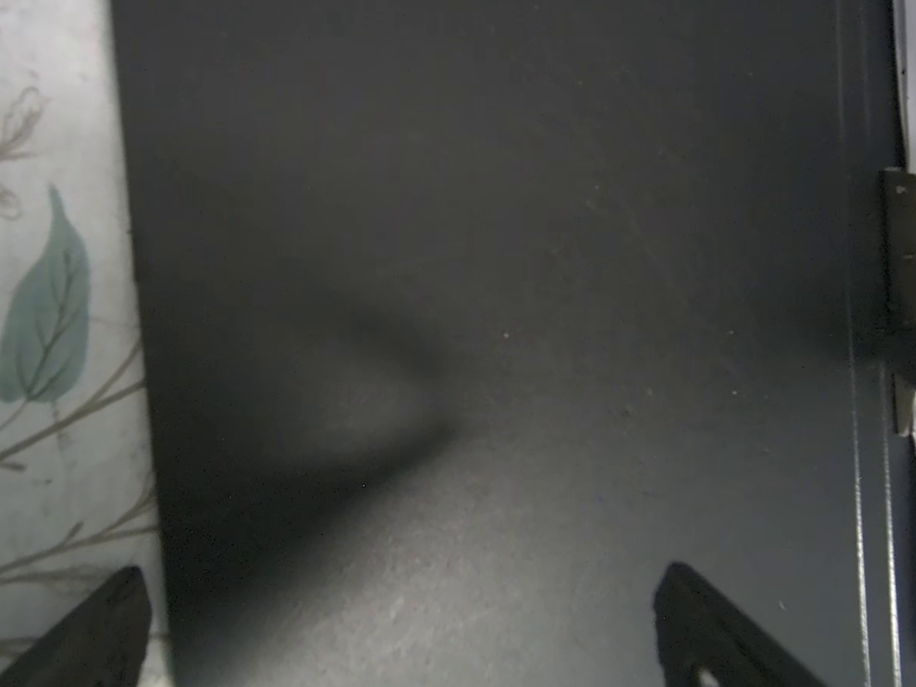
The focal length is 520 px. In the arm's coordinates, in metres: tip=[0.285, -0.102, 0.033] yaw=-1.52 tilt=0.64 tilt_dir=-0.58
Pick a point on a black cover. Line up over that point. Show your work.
Black cover: at (510, 110)
Where the gripper would land: (357, 551)
Error right in the image ≈ 0.040 m
Error up in the image ≈ 0.096 m
Image right, in the arm's axes = (cos(yaw), sin(yaw)) = (cos(-1.52), sin(-1.52)) = (0.051, -0.999)
Image up, in the arm's axes = (-sin(yaw), cos(yaw)) = (0.999, 0.051)
Move = error right × image right + error up × image up = 0.040 × (0.051, -0.999) + 0.096 × (0.999, 0.051) = (0.098, -0.035) m
New position = tip + move = (0.285, -0.102) + (0.098, -0.035) = (0.383, -0.137) m
Distance to move = √(0.098² + (-0.035)²) = 0.104 m
Lined up before moving (within 0.02 m)? 0.104 ≥ 0.02, so no
